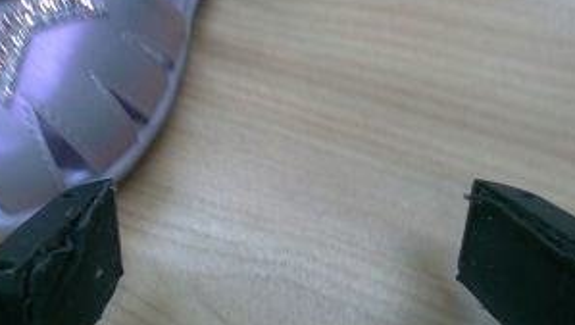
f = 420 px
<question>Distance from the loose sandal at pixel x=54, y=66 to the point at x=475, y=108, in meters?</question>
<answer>0.122 m</answer>
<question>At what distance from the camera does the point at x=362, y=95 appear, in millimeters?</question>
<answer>140 mm</answer>
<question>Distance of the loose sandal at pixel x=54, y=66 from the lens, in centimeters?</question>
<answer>9.5 cm</answer>
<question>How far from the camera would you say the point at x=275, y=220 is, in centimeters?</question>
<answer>11.9 cm</answer>
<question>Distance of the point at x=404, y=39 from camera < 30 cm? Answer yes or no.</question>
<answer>yes</answer>
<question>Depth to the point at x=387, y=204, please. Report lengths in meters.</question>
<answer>0.122 m</answer>
